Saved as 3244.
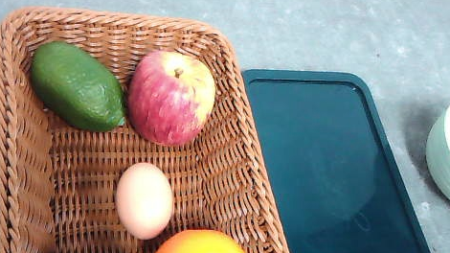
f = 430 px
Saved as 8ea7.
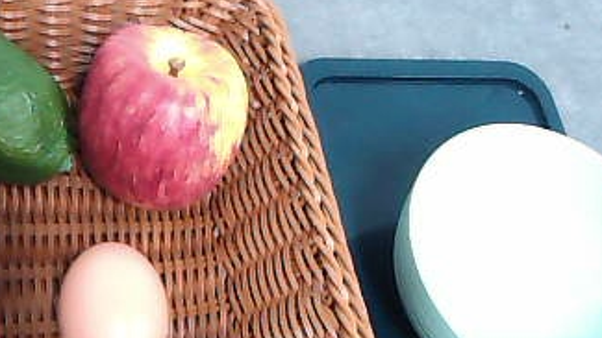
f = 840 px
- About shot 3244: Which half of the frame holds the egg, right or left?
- Left.
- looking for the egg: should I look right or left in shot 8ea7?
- Left.
